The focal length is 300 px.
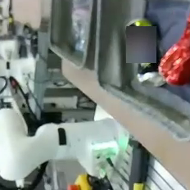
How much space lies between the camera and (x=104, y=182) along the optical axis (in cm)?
98.3

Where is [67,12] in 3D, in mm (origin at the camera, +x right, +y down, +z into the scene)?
(-75, -251, 893)

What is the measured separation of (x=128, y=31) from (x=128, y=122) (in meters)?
0.203

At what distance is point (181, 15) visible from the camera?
0.476 meters

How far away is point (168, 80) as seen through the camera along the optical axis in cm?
45.0

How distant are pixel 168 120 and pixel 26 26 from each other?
180.0 cm

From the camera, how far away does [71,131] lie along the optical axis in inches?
36.20

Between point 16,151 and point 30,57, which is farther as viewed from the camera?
point 30,57

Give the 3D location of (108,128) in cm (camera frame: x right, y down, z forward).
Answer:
(4.5, 10.8, 96.8)

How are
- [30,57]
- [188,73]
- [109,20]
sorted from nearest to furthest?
[188,73]
[109,20]
[30,57]

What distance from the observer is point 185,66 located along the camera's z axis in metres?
0.425

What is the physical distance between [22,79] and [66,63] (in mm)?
1036

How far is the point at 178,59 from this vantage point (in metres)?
0.428

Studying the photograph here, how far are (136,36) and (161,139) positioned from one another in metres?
0.188

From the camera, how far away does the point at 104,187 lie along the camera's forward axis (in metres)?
1.000

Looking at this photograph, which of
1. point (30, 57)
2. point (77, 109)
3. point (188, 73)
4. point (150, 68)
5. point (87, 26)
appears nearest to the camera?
point (188, 73)

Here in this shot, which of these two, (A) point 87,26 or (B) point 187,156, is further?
(A) point 87,26

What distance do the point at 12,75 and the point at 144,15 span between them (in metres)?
1.556

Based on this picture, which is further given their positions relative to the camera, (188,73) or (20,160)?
(20,160)

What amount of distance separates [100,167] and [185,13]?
0.616 metres

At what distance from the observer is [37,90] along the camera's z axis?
6.314ft

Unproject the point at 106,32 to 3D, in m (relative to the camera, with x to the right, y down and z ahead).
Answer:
(0.026, -0.122, 0.580)

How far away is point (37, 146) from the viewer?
850 mm
